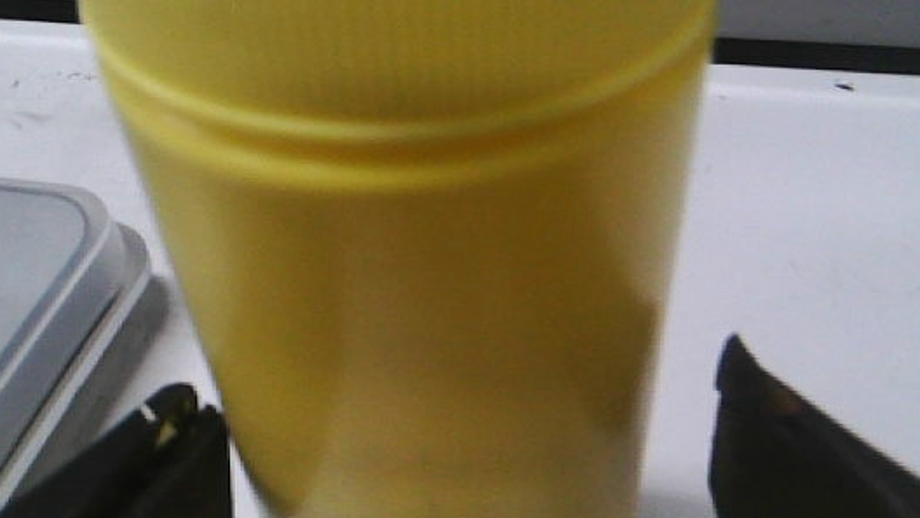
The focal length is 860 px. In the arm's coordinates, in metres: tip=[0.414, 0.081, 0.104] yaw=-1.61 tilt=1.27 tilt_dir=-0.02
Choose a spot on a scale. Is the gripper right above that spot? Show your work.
Scale: pixel (28, 302)
Spot straight below the gripper: (469, 438)
Error right in the image: about -0.105 m
Error up in the image: about 0.074 m
Image right, in the arm's axes = (cos(yaw), sin(yaw)) = (cos(-1.61), sin(-1.61)) = (-0.039, -0.999)
Image up, in the arm's axes = (-sin(yaw), cos(yaw)) = (0.999, -0.039)
Move = error right * image right + error up * image up = -0.105 * (-0.039, -0.999) + 0.074 * (0.999, -0.039) = (0.078, 0.102) m
Target = tip + move = (0.414, 0.081) + (0.078, 0.102) = (0.492, 0.183) m
Distance to move = sqrt(0.078^2 + 0.102^2) = 0.128 m
Lined up (within 0.02 m)? 0.128 >= 0.02, so no
